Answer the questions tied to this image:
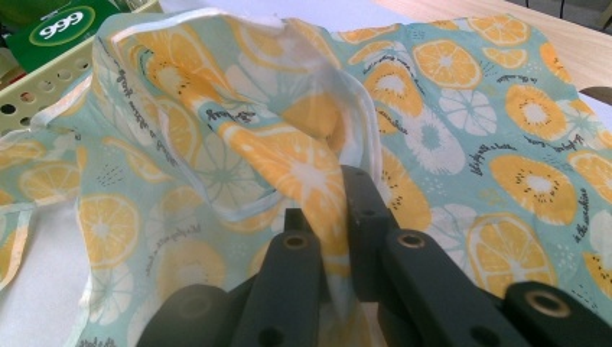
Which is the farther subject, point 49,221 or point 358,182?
point 49,221

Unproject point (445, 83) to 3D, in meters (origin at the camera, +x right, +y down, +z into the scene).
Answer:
(0.113, -0.073, 0.252)

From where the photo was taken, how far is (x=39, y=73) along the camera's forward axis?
0.22 metres

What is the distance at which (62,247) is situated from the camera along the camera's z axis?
9.49 inches

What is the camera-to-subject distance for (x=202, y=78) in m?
0.17

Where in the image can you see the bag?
(289, 130)

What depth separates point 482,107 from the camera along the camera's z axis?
23.8 cm

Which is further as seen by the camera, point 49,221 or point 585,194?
point 49,221

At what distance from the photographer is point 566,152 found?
0.21 metres

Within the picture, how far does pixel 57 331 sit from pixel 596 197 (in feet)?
1.17

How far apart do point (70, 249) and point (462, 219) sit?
0.933 feet

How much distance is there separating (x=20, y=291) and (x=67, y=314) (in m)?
0.05

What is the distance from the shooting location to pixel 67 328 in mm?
210

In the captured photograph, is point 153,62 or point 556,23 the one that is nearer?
point 153,62

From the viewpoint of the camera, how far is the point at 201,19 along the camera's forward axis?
6.43 inches

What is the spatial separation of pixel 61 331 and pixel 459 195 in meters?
0.28

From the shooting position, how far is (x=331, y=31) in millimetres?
317

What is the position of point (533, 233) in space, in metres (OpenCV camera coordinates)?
(0.136, 0.035, 0.184)
